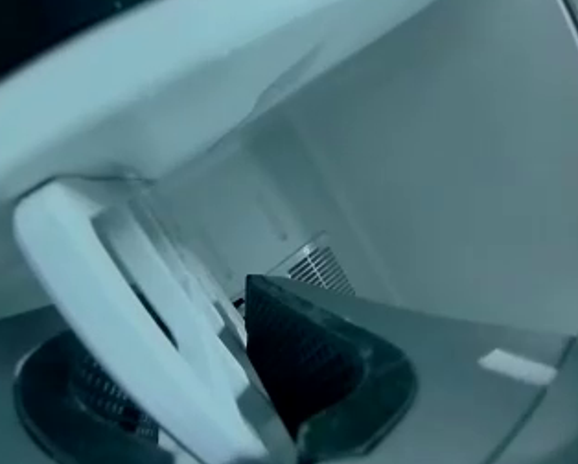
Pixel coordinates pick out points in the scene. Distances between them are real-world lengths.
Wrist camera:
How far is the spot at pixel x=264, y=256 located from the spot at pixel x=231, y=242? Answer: A straight line from the spot at pixel x=264, y=256 to the spot at pixel x=231, y=242 would be 3.3 cm long.
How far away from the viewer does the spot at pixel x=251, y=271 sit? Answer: The spot at pixel x=251, y=271 has a depth from the camera of 24.9 cm.
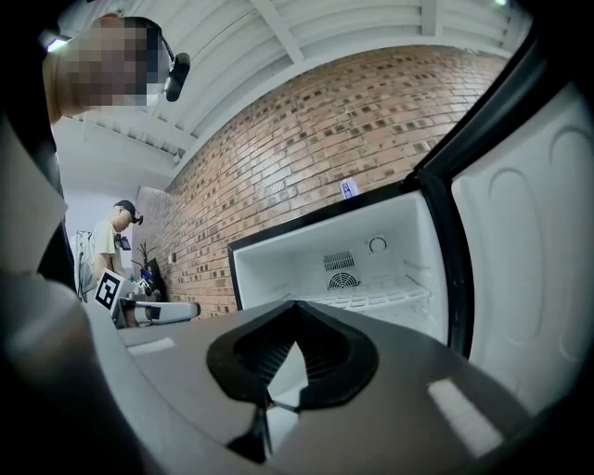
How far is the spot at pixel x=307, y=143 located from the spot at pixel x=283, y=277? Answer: A straight line from the spot at pixel x=307, y=143 to the spot at pixel x=283, y=277 would be 64.0 cm long.
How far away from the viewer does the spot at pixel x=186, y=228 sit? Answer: The spot at pixel x=186, y=228 has a depth from the camera of 109.5 cm.
